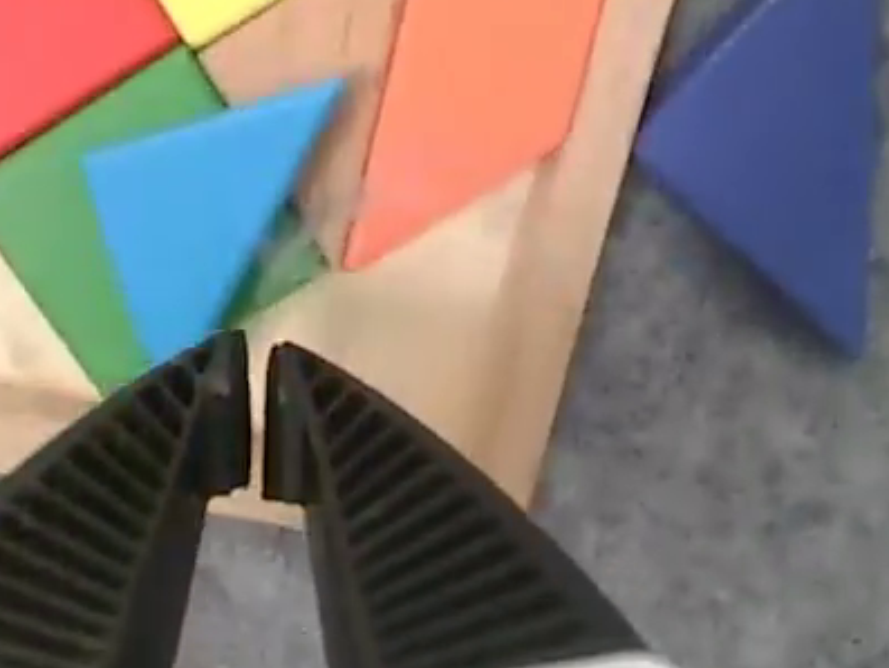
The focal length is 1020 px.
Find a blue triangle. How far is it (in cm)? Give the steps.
Position in the image: (762, 137)
Opposite edges: (654, 108), (876, 122)
Size in pixels = √((876 − 654)² + (122 − 108)²) = 222 px
True size ≈ 3.1 cm
Distance = focal length × true size ÷ size in pixels = 1020 × 3.1 ÷ 222 = 14.2 cm
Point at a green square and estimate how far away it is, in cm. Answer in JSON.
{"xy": [30, 198], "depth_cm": 13.4}
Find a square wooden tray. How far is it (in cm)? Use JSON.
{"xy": [462, 328], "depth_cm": 14.5}
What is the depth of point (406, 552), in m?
0.091
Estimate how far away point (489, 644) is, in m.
0.082
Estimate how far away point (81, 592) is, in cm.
8.6
